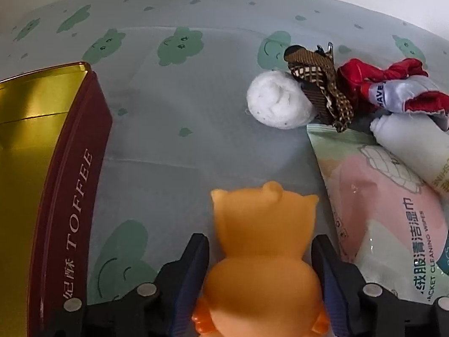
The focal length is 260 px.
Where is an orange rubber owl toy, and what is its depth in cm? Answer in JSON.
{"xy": [264, 276], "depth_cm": 9.2}
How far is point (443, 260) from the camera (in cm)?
10.6
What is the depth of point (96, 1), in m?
0.28
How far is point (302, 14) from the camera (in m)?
0.27
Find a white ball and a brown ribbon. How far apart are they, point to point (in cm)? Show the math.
White ball: pixel (277, 102), depth ≈ 15.7 cm
Brown ribbon: pixel (323, 80), depth ≈ 14.2 cm
Difference across the image ≈ 2.8 cm
Depth difference = 15.7 − 14.2 = 1.5 cm
Total distance = √(difference across the image² + depth difference²) = √(2.8² + 1.5²) = 3.2 cm
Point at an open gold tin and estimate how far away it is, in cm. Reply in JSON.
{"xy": [69, 216], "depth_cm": 10.6}
